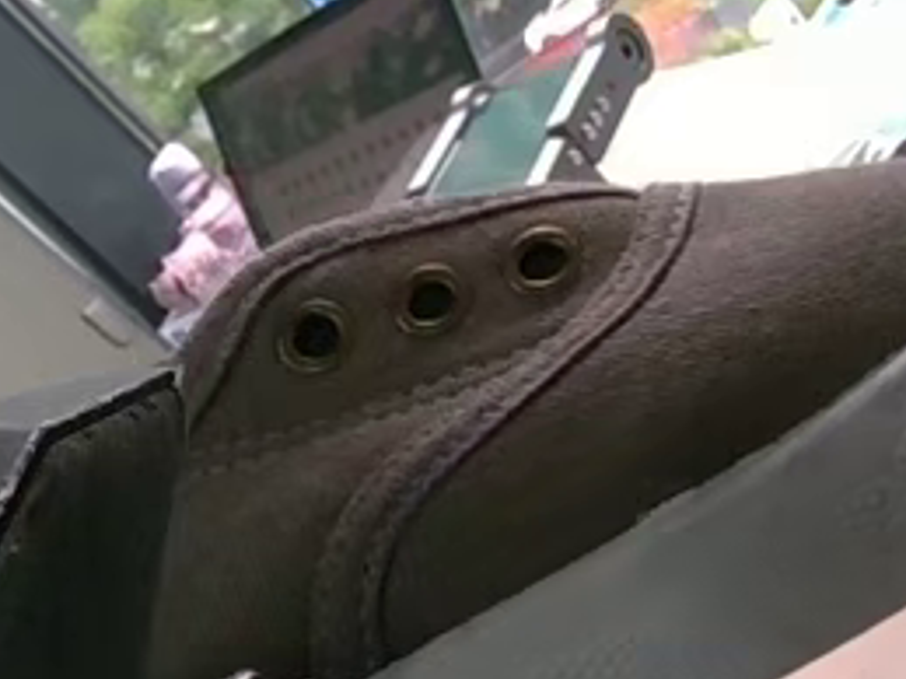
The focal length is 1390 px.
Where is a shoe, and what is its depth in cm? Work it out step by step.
Position in the image: (550, 467)
Edges: (582, 187), (819, 652)
Size in the image = sqrt((819 - 582)**2 + (652 - 187)**2) = 522 px
Real size ~ 5.4 cm
Distance = focal length * real size / size in the image = 1390 * 5.4 / 522 = 14.4 cm
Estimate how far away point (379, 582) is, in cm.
13.7
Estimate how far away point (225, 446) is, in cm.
14.6
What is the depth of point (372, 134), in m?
0.909
